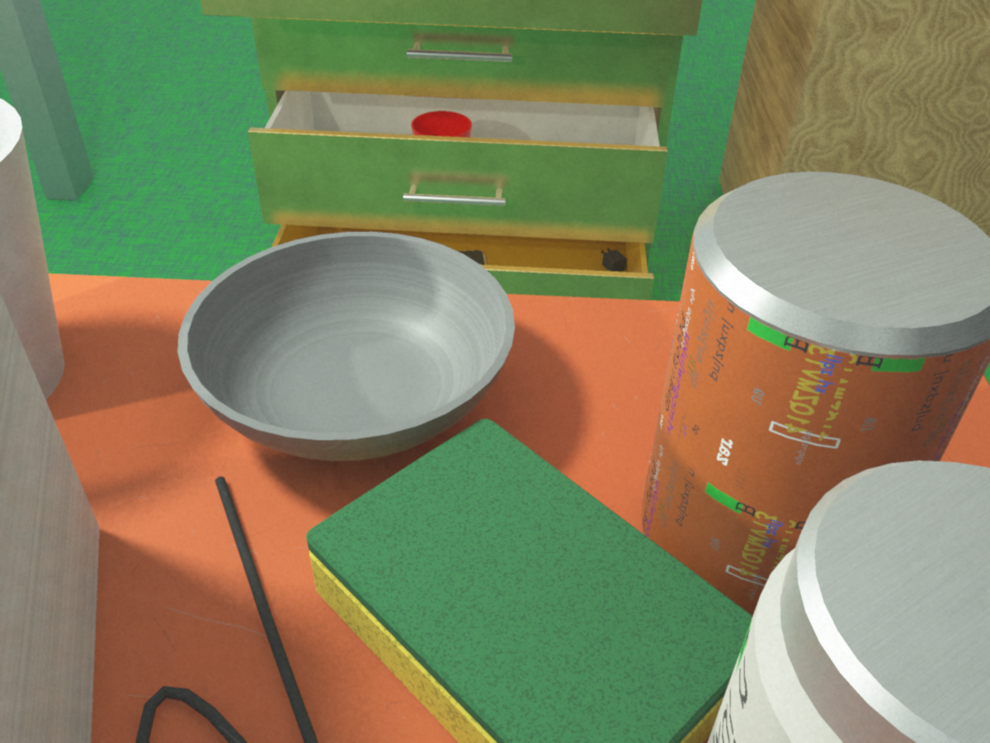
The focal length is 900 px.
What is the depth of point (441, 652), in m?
0.223
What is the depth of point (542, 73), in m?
1.257
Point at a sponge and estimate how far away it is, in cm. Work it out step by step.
Location: (525, 603)
Edge pixels: (441, 723), (604, 505)
Span in pixels = sqrt((604 - 441)**2 + (723 - 505)**2) = 272 px
True span ~ 7.4 cm
Distance = focal length * true span / span in pixels = 900 * 7.4 / 272 = 24.5 cm
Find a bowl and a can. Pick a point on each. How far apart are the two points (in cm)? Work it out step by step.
Bowl: pixel (346, 343), depth ~ 34.7 cm
Can: pixel (808, 362), depth ~ 19.5 cm
Difference across the image ~ 12.5 cm
Depth difference = 34.7 - 19.5 = 15.2 cm
Distance = sqrt(difference across the image**2 + depth difference**2) = sqrt(12.5**2 + 15.2**2) = 19.7 cm
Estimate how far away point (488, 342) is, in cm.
32.4
